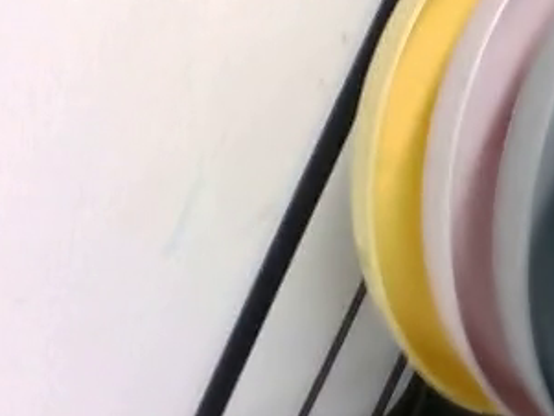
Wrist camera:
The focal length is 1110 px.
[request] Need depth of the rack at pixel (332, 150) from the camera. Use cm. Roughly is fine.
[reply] 46 centimeters
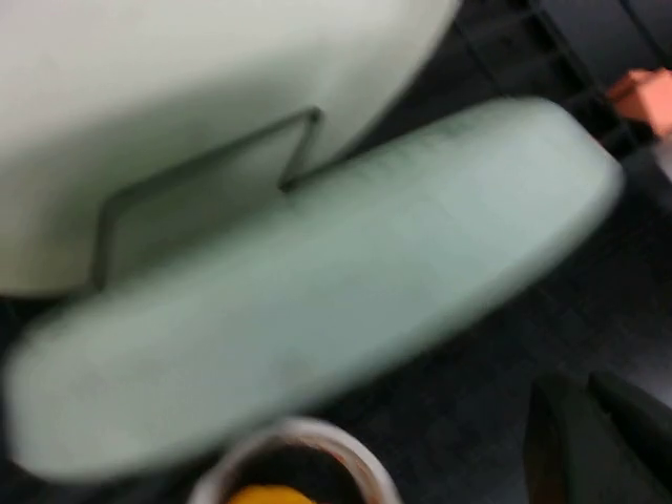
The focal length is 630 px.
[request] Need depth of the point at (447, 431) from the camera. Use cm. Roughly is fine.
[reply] 33 centimeters
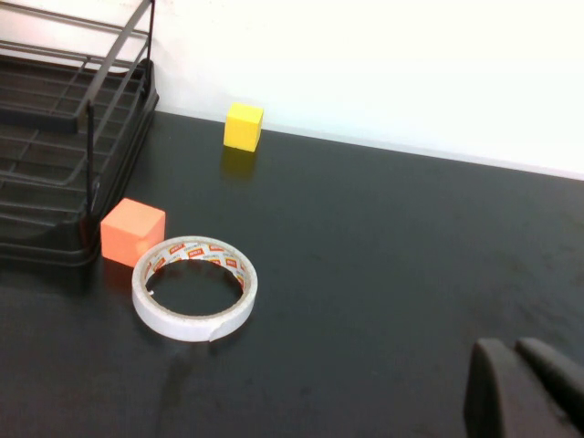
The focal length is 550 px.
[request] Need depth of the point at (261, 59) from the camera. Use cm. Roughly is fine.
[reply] 63 centimeters
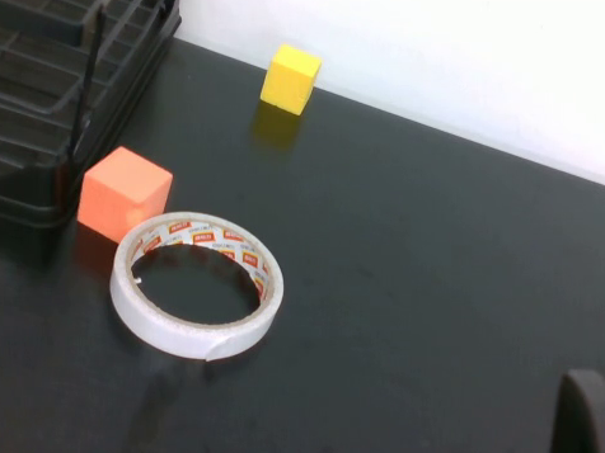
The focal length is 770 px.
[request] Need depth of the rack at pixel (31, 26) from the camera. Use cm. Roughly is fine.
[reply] 36 centimeters
